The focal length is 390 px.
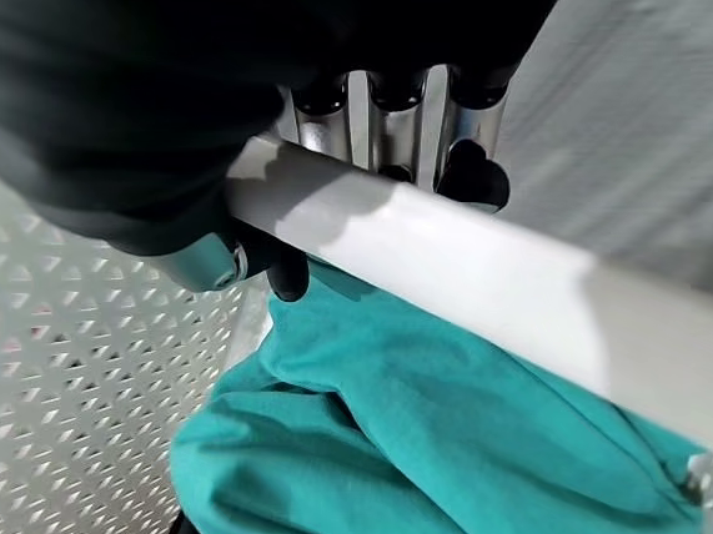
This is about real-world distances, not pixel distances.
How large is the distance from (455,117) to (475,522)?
13.1cm

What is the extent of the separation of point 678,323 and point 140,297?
0.635ft

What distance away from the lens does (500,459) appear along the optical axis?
0.436ft

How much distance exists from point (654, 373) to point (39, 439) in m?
0.26

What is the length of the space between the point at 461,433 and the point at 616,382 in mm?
72

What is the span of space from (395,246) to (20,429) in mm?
215

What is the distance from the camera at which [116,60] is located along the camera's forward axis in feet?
0.15

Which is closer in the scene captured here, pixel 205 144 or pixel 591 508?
pixel 205 144

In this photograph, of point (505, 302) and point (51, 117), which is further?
point (505, 302)

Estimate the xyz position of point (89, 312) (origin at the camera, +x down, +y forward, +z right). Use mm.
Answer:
(19, 165, -113)

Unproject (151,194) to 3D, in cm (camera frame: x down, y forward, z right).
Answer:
(-1.3, 7.0, -3.6)

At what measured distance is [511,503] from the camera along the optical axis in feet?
0.43

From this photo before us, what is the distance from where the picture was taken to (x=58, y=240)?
154 millimetres

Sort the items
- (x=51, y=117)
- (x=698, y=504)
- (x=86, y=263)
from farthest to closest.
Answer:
(x=86, y=263), (x=698, y=504), (x=51, y=117)

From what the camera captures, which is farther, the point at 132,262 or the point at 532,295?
the point at 132,262

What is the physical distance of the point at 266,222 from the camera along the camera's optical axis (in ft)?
0.32

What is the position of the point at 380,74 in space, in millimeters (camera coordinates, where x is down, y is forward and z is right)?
(-46, 95, 6)

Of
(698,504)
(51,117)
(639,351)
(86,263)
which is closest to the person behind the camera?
(51,117)

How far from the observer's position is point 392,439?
0.13 m

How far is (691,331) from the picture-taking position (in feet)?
0.24

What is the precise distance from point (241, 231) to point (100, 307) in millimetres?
107

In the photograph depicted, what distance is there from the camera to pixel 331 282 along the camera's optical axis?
0.459 ft

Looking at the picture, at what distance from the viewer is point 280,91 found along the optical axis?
7.4 centimetres
